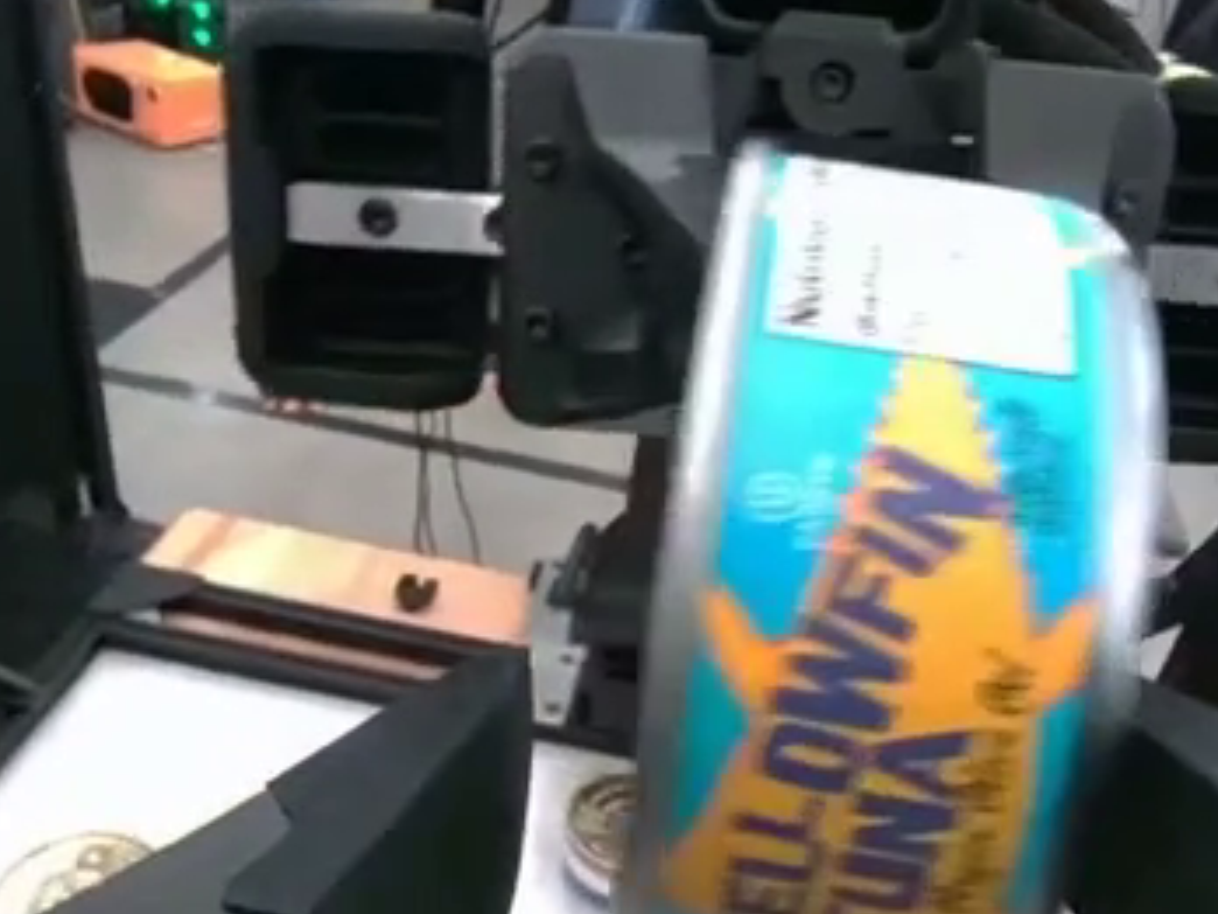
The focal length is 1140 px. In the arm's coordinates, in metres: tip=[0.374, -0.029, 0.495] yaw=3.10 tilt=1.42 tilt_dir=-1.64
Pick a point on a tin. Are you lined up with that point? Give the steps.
Tin: at (894, 583)
Going straight down, the gripper lands at: (779, 717)
Error right in the picture ≈ 0.000 m
Error up in the picture ≈ -0.022 m, after correcting for the viewing angle (in raw pixels, the point is above the landing spot)
Picture right, in the arm's axes = (cos(yaw), sin(yaw)) = (cos(3.10), sin(3.10)) = (-0.999, 0.042)
Picture up, in the arm's axes = (-sin(yaw), cos(yaw)) = (-0.042, -0.999)
Move = error right · picture right + error up · picture up = 0.000 · (-0.999, 0.042) + (-0.022) · (-0.042, -0.999) = (0.001, 0.022) m
Goal = tip + move = (0.374, -0.029) + (0.001, 0.022) = (0.375, -0.007) m
Length of the move = √(0.001² + 0.022²) = 0.022 m
Lined up (within 0.02 m)? 0.022 ≥ 0.02, so no
